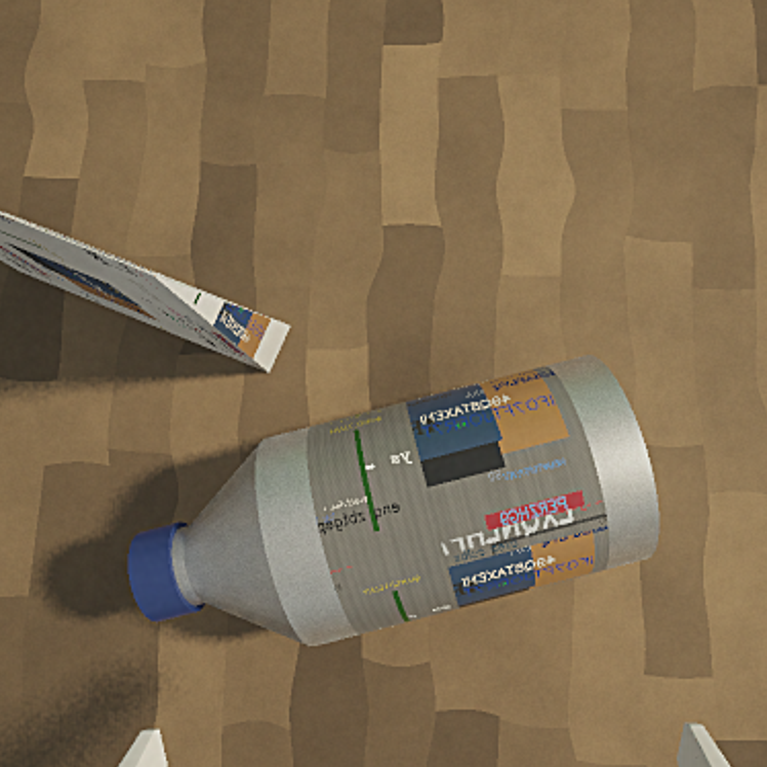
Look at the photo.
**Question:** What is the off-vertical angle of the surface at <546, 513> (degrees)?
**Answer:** 70

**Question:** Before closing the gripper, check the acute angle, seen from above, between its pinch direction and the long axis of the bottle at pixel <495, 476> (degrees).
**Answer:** 14

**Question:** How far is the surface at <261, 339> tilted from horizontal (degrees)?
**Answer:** 90

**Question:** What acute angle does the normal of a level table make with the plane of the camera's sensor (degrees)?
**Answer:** 77

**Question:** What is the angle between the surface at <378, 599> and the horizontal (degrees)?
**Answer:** 43

